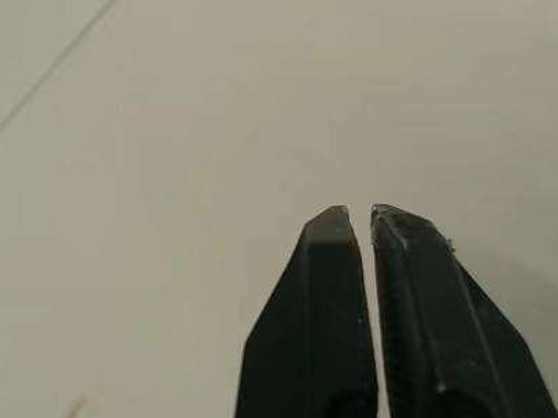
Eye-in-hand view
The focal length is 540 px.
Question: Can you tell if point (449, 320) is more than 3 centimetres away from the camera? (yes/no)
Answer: yes

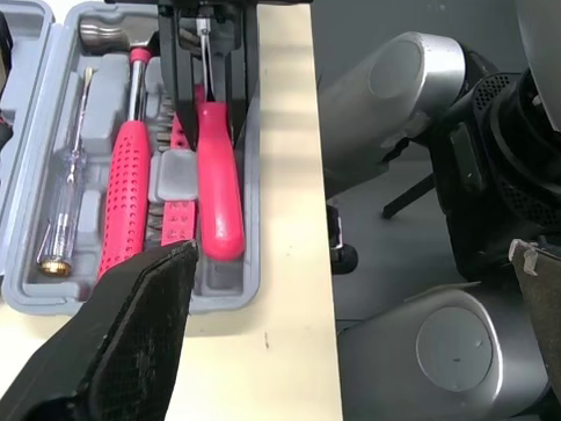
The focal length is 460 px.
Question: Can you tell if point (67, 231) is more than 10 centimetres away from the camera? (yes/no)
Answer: yes

